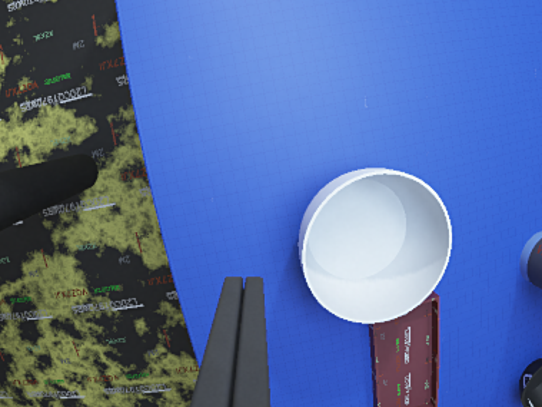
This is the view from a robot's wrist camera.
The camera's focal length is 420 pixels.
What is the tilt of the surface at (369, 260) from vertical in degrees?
90
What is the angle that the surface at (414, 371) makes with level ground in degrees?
0
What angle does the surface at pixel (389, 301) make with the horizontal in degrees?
85
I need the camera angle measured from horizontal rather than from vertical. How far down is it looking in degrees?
78
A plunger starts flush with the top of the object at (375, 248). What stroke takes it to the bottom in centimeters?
6.6
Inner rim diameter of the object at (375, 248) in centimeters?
12.6
